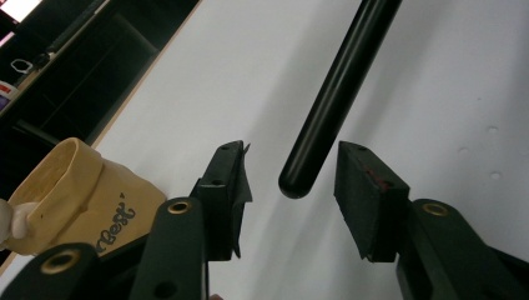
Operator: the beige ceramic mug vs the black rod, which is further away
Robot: The beige ceramic mug.
